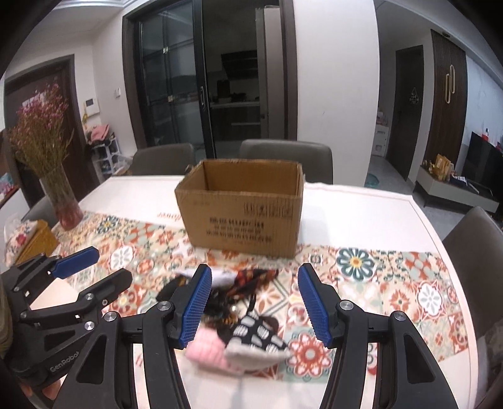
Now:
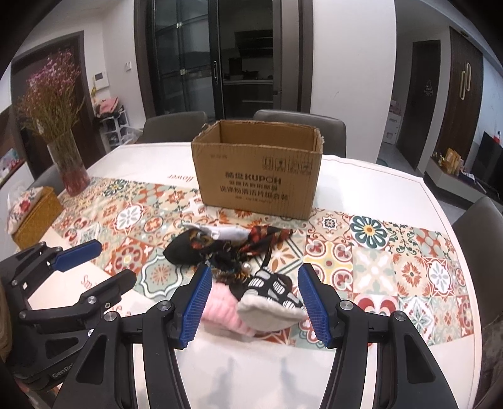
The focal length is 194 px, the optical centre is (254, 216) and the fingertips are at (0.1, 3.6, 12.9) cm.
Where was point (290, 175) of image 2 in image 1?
[271, 219]
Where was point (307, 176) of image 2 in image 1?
[289, 219]
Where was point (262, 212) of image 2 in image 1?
[248, 252]
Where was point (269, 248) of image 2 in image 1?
[254, 294]
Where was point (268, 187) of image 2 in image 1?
[252, 231]
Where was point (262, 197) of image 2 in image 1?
[246, 239]
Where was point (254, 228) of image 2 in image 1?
[240, 272]
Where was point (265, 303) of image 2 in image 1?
[249, 350]
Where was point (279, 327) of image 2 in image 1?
[266, 365]
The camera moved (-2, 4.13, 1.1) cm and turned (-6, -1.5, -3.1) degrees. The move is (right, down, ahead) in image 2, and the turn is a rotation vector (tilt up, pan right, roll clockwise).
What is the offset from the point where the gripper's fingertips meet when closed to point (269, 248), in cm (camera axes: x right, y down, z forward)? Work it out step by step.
In image 1: (254, 294)
Lens distortion: too large to triangulate
Estimated depth ≈ 32.4 cm
Right of the camera = (x - centre x) · depth / focal length = (269 - 254) · 32.4 / 194 = 2.5 cm
Down from the camera = (y - centre y) · depth / focal length = (248 - 216) · 32.4 / 194 = 5.3 cm
Offset = (right, down, depth) - fingertips = (2.5, 5.3, 32.4) - (0.1, 3.6, 12.9) = (2.4, 1.7, 19.5) cm
Between the fingers? no
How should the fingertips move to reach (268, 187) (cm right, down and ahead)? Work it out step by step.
In image 1: (252, 231)
Lens distortion: small
Corrected for the turn = (252, 231) rotated by (6, 1.5, 3.1) degrees = (257, 211)
Disparity in y = 211 - 187 = 24 px
Pixels from centre = 211 - 216 = -5 px
Depth = (focal length · move down - pixels from centre · move ahead) / disparity = (194 · 4.13 - (-5) · 1.1) / 24 = (801.22 - (-5.5)) / 24 = 806.72 / 24 = 33.6 cm
Right of the camera = (x - centre x) · depth / focal length = (268 - 254) · 33.6 / 194 = 2.4 cm
Down from the camera = (y - centre y) · depth / focal length = (187 - 216) · 33.6 / 194 = -5.0 cm
Offset = (right, down, depth) - fingertips = (2.4, -5.0, 33.6) - (0.1, 3.6, 12.9) = (2.3, -8.6, 20.7) cm
Between the fingers? no
